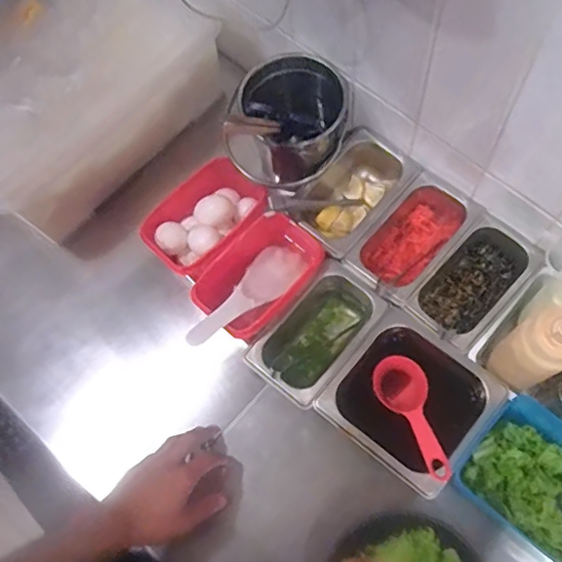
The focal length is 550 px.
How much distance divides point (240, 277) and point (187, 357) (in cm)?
15.6

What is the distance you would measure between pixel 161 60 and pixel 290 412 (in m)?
0.49

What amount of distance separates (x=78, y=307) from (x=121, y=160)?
0.755ft

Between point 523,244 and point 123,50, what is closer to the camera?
point 523,244

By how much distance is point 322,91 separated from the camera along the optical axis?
29.28 inches

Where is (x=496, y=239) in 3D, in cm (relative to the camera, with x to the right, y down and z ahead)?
(29.0, -5.3, 72.3)

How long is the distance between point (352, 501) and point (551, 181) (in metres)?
0.45

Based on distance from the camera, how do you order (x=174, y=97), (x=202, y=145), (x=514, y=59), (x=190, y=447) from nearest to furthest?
1. (x=514, y=59)
2. (x=190, y=447)
3. (x=174, y=97)
4. (x=202, y=145)

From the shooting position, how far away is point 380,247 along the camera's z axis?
756 millimetres

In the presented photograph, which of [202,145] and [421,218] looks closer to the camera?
[421,218]

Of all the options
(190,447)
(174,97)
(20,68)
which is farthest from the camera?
(174,97)

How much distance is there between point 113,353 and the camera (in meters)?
0.79

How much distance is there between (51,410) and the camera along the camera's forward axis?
2.465ft

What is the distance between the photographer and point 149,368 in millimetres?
800

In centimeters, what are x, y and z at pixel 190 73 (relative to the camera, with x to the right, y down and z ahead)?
(-12.0, -27.8, 79.2)

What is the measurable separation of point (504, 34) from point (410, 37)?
0.13m

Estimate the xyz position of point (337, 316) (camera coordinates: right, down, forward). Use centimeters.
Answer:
(7.7, 5.1, 73.0)

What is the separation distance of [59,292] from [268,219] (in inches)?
14.61

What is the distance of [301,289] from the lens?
69.4cm

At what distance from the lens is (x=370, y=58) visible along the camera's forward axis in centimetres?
69.2

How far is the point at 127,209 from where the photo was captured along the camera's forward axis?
0.91 m

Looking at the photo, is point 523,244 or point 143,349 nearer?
point 523,244

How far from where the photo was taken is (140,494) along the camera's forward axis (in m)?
0.61
